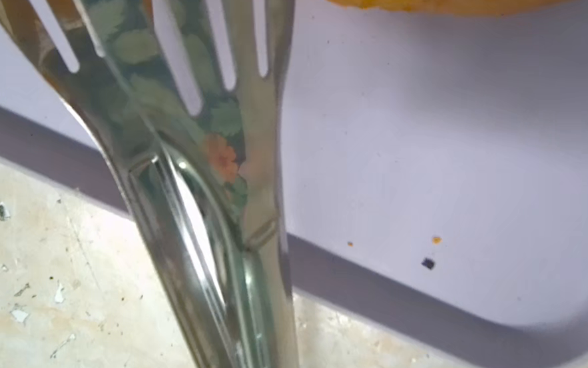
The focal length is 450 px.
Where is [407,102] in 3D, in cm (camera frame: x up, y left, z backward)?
(2.4, -3.5, -13.9)

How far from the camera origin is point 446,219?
0.152 m

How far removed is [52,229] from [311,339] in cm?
11.0

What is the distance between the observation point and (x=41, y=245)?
179 millimetres

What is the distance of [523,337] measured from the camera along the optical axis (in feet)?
0.529

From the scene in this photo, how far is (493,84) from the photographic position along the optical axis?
134mm

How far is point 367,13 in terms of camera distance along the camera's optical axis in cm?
13.1

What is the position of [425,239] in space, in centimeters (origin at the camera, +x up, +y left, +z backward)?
(-1.7, -4.5, -15.6)

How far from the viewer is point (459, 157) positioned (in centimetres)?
14.4

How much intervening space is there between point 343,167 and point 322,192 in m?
0.011

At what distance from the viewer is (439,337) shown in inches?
6.20

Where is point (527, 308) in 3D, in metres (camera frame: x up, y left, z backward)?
(-0.040, -0.081, -0.160)

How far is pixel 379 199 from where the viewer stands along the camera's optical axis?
6.00 inches

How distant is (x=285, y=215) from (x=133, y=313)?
7.9 cm

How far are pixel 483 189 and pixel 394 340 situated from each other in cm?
6.4

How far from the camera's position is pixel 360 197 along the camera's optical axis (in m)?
0.153
